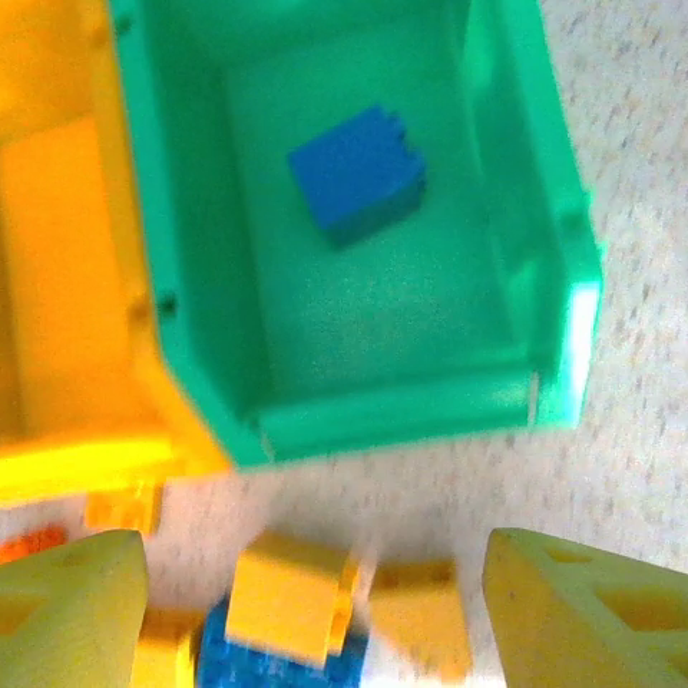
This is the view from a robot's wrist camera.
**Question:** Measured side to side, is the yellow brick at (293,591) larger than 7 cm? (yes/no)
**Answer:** no

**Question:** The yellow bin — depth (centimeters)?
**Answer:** The camera is 25 cm from the yellow bin.

